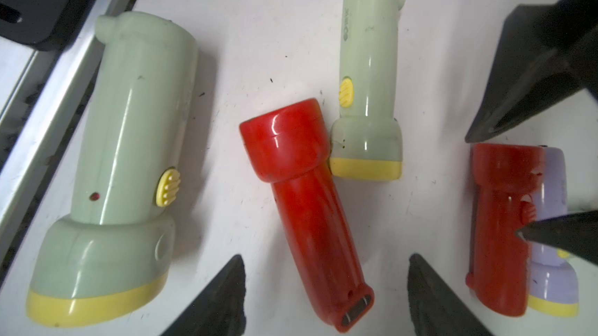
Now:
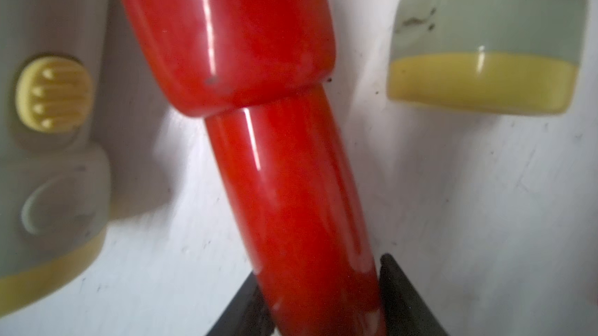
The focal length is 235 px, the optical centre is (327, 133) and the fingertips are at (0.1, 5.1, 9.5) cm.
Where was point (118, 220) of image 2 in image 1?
[174, 259]
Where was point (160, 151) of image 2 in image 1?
[195, 213]
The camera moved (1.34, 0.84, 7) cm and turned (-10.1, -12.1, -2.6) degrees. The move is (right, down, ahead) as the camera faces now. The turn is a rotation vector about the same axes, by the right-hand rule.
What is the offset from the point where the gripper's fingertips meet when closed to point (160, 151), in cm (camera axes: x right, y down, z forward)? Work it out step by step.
Same point in image 1: (195, 213)
Lens distortion: small
With the camera's turn undone = (195, 213) rotated by (10.1, 12.1, 2.6) degrees = (256, 160)
Shift in x = 256 - 160 = 96 px
Pixels from centre = 256 - 327 = -71 px
Depth = (focal length × move right - pixels from centre × move ahead) / shift = (235 × 1.34 - (-71) × 7) / 96 = (314.9 - (-497)) / 96 = 811.9 / 96 = 8.5 cm
Right of the camera = (x - centre x) × depth / focal length = (160 - 327) × 8.5 / 235 = -6.0 cm
Down from the camera = (y - centre y) × depth / focal length = (151 - 133) × 8.5 / 235 = 0.7 cm
From the fingertips = (right, down, depth) - fingertips = (-6.0, 0.7, 8.5) - (0.1, 5.1, 9.5) = (-6.1, -4.4, -1.0) cm
Would closing now pinch that exact spot? no
